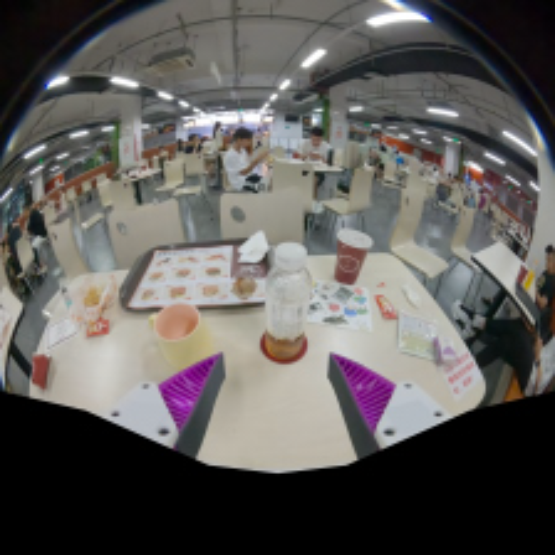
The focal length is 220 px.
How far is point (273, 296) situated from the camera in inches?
11.34

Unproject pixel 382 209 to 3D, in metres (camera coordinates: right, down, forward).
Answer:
(2.031, -1.305, 3.705)

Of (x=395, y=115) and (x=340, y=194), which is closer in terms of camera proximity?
(x=340, y=194)

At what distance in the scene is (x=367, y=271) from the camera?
0.600 meters

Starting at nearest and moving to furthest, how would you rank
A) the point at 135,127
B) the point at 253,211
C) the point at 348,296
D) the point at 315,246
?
the point at 348,296 < the point at 253,211 < the point at 315,246 < the point at 135,127

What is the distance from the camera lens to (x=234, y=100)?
549.0cm

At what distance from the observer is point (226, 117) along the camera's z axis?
5.819 meters

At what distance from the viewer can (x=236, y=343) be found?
0.396 meters

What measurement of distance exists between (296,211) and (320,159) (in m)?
1.956

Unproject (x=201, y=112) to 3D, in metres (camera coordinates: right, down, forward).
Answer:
(-2.622, -5.664, 5.477)

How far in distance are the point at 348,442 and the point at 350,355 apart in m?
0.172

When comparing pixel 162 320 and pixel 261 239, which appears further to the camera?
pixel 261 239

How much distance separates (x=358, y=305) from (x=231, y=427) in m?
0.375

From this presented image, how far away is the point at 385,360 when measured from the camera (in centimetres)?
36.2

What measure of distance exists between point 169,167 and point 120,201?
163.2 cm

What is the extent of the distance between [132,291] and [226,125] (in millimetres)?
7733

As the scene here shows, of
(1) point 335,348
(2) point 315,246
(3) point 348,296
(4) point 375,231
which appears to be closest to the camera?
(1) point 335,348

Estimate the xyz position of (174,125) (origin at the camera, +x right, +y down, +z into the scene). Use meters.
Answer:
(-3.566, -5.241, 5.411)

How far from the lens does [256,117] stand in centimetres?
605.6

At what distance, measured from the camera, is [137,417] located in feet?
0.200

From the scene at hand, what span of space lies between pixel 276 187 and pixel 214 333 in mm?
1540

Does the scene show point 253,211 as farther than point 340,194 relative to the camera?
No

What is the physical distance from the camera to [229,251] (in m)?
0.649
